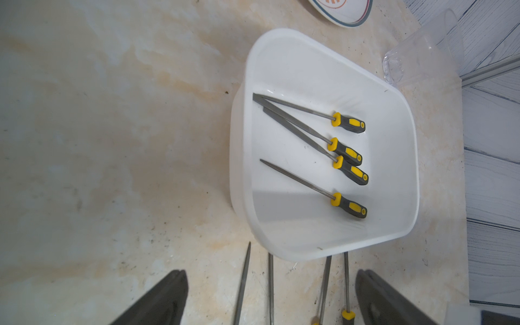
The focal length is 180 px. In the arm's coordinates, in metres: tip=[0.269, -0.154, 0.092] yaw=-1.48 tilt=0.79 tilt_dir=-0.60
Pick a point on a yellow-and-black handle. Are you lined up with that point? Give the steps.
Yellow-and-black handle: pixel (353, 124)
Where the gripper would land, going straight down: (215, 237)
Error right in the image ≈ 0.176 m
Error up in the image ≈ 0.121 m
Image right, in the arm's axes = (cos(yaw), sin(yaw)) = (cos(-1.48), sin(-1.48)) = (0.091, -0.996)
Image up, in the arm's axes = (-sin(yaw), cos(yaw)) = (0.996, 0.091)
Move = error right * image right + error up * image up = 0.176 * (0.091, -0.996) + 0.121 * (0.996, 0.091) = (0.137, -0.164) m
Target = tip + move = (0.269, -0.154) + (0.137, -0.164) = (0.406, -0.318) m
Distance to move = sqrt(0.137^2 + (-0.164)^2) = 0.214 m
Lined up (within 0.02 m)? 0.214 >= 0.02, so no
